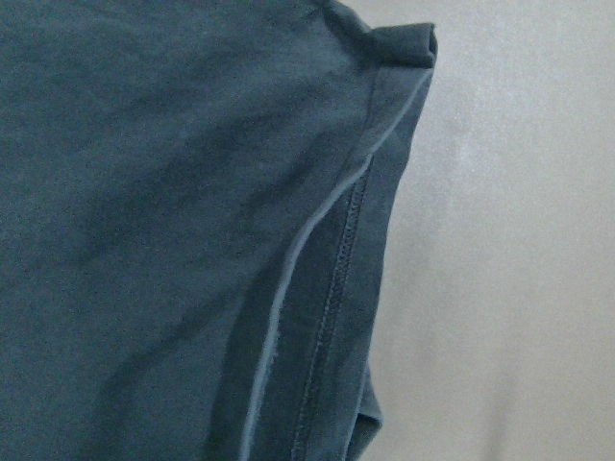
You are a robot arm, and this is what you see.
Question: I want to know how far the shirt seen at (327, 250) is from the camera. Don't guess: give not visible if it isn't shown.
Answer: 18.5 centimeters.

